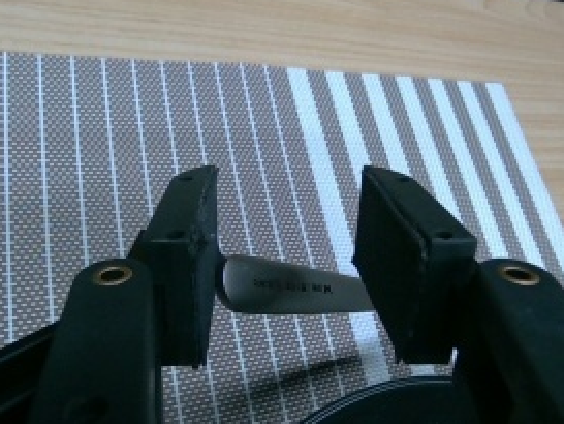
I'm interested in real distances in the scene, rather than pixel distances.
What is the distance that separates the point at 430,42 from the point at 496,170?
0.09 meters

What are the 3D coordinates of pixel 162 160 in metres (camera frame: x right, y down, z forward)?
(-0.051, -0.022, 0.188)

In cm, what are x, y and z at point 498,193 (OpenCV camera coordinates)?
(11.9, -1.0, 25.2)

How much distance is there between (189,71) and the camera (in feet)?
0.69

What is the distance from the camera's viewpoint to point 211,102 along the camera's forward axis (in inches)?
8.16

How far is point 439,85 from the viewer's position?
10.59 inches

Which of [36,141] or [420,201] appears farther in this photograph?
[36,141]

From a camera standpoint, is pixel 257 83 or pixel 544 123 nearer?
pixel 257 83

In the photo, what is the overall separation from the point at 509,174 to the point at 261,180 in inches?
5.97

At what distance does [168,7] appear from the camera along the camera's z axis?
8.67 inches

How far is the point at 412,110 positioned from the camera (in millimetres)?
253

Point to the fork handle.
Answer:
(294,286)

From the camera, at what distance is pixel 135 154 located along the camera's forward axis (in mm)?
185

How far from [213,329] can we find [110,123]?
96 mm

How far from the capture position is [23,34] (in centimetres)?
18.7

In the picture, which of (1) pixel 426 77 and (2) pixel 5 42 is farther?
(1) pixel 426 77

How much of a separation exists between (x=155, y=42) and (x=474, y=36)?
210 millimetres

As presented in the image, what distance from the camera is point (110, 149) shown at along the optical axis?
0.594 ft
